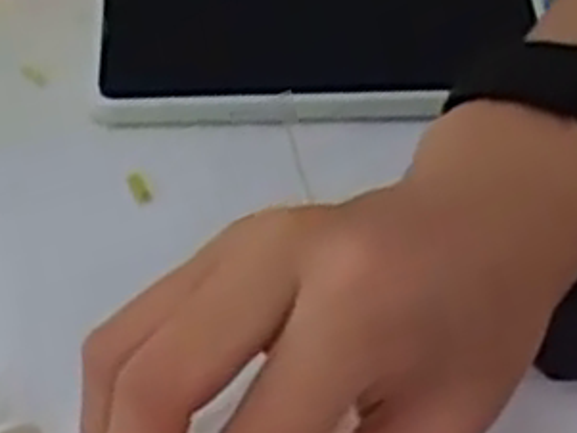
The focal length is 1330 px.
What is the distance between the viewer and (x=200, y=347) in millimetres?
280

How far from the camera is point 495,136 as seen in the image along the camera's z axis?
13.55 inches

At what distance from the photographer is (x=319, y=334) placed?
274 millimetres

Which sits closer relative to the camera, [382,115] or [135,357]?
[135,357]

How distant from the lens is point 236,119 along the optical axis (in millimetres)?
454

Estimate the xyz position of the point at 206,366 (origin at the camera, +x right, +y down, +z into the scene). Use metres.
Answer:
(-0.017, 0.031, 0.280)

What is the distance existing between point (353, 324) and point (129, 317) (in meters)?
0.052

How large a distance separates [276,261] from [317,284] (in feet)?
0.042

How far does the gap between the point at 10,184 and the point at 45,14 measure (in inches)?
3.63

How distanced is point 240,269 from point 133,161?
166 mm

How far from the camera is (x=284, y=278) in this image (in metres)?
0.286

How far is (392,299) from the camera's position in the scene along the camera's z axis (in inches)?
10.92

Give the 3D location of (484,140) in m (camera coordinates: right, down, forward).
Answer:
(0.050, -0.020, 0.345)

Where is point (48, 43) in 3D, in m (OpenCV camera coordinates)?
(-0.088, -0.064, 0.488)

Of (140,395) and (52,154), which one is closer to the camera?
(140,395)

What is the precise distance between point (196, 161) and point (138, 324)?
0.538 ft

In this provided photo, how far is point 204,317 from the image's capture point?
0.284 m

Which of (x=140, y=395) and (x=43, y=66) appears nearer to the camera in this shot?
(x=140, y=395)

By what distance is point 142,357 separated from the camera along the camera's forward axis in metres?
0.282

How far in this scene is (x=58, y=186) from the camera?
1.445 feet

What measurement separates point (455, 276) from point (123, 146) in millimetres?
187
